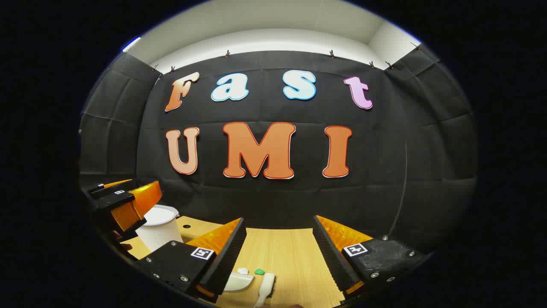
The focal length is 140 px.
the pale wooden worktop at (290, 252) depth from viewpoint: 47.1 centimeters.
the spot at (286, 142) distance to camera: 61.5 centimeters.
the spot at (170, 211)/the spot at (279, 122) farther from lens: The spot at (279, 122).
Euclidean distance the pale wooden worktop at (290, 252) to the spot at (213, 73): 115.9 centimeters.
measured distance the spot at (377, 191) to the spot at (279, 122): 72.6 centimeters.
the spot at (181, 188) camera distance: 64.5 centimeters.
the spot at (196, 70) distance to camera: 61.8 centimeters.
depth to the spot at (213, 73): 62.1 centimeters.
